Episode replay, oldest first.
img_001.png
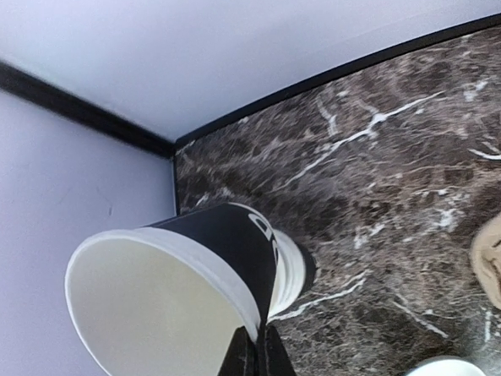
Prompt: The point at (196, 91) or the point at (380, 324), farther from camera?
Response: point at (196, 91)

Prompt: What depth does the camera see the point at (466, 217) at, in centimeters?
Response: 27.8

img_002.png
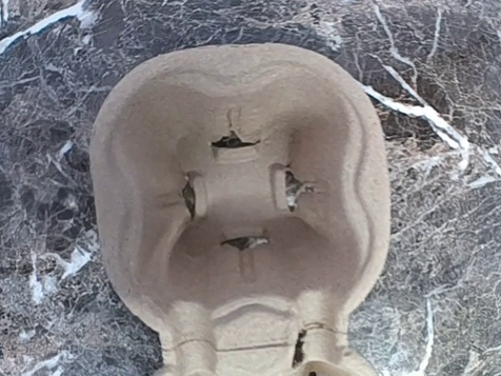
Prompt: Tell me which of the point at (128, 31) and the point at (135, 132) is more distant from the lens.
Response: point at (128, 31)

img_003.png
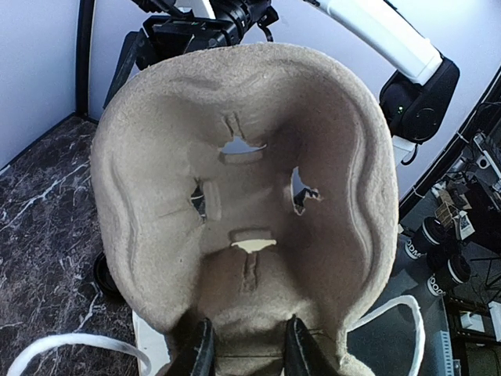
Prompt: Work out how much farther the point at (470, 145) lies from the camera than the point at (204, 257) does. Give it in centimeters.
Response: 39.2

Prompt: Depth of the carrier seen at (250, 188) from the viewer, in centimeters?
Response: 11.9

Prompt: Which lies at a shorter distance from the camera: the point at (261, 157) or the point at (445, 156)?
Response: point at (261, 157)

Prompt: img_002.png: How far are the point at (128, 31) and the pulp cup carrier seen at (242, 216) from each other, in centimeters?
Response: 10.6

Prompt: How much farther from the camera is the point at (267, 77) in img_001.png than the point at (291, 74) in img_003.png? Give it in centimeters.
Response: 35.3

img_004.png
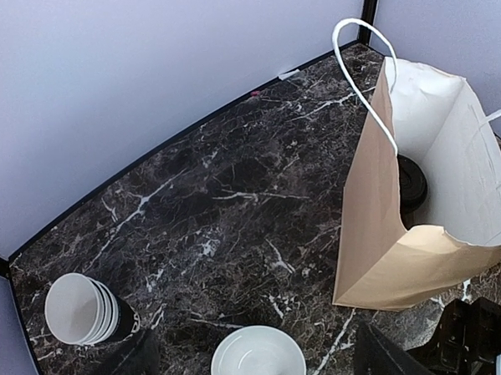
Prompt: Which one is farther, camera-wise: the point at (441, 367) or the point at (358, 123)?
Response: point at (358, 123)

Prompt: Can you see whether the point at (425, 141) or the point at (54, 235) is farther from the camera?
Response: point at (54, 235)

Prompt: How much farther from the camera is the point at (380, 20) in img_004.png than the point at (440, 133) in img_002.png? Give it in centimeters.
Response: 54.5

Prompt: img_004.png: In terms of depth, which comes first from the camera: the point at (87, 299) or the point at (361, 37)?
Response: point at (87, 299)

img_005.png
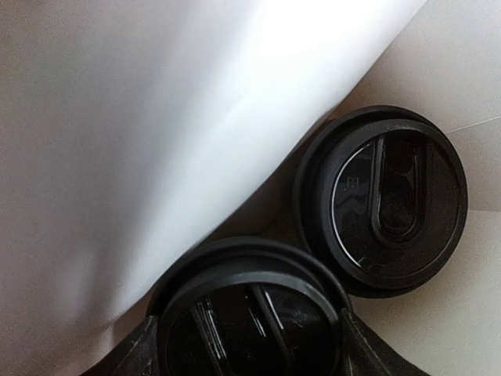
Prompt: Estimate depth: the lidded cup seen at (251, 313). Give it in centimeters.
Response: 8.0

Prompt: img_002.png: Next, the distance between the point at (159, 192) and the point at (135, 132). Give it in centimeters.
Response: 2.8

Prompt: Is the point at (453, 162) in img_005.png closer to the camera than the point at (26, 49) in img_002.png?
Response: Yes.

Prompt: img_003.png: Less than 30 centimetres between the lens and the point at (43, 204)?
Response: No.

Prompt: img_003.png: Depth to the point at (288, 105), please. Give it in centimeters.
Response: 8.8

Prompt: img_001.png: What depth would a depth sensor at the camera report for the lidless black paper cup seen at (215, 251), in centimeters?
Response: 10.2

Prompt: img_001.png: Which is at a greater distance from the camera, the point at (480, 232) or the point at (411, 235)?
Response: point at (411, 235)

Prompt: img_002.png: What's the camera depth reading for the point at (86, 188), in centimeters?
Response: 16.0

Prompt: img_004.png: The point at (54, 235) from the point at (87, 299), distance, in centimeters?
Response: 29.7

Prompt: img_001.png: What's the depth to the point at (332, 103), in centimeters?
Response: 39.9

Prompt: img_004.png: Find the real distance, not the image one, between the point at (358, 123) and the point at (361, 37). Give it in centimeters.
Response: 42.4

